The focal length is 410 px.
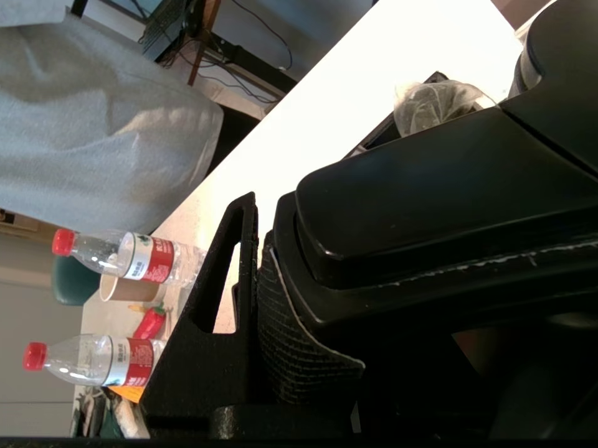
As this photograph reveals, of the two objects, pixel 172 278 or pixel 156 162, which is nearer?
pixel 172 278

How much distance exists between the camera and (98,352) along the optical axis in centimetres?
48.4

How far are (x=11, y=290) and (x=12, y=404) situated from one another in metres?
0.519

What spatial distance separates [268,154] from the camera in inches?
21.19

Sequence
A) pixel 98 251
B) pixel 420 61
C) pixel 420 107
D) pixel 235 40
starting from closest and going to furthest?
1. pixel 420 107
2. pixel 420 61
3. pixel 98 251
4. pixel 235 40

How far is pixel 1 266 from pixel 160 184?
1.816 m

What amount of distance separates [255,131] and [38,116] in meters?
0.354

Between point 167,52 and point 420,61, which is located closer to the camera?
point 420,61

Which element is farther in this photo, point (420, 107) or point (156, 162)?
point (156, 162)

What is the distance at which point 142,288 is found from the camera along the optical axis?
0.650 m

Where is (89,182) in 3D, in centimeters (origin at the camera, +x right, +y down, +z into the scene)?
(-37.9, -7.5, 69.3)

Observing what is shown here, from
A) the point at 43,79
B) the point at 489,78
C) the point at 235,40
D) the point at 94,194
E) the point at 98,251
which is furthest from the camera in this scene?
the point at 235,40

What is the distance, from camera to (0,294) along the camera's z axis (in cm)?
172.4

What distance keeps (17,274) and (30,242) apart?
8.22 inches

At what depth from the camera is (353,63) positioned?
1.510ft

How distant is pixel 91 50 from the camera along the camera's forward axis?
2.087 feet

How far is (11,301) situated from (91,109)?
5.204 ft

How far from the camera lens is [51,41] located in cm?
59.5

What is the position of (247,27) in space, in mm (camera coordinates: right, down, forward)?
(-203, -762, 1552)

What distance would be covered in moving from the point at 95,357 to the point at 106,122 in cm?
39.2

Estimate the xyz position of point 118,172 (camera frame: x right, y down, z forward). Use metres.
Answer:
(-0.327, -0.093, 0.700)

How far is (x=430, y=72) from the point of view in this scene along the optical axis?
38.5cm

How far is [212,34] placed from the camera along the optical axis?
1.305 meters
